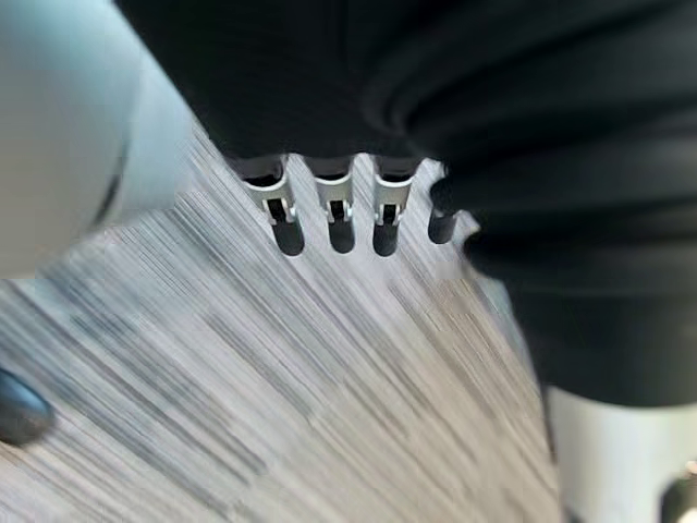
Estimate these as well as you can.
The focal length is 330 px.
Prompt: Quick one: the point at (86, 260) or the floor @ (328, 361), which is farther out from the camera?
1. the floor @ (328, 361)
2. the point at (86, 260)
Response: 1

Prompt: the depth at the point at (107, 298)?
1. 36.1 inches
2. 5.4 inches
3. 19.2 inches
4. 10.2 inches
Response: 3

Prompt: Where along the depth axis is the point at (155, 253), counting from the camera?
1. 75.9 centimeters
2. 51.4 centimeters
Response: 2

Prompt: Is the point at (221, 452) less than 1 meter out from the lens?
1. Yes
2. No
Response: 1

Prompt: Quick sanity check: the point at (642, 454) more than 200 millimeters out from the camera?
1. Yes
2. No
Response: 2

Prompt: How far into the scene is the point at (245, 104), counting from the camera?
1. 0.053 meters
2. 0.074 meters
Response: 2

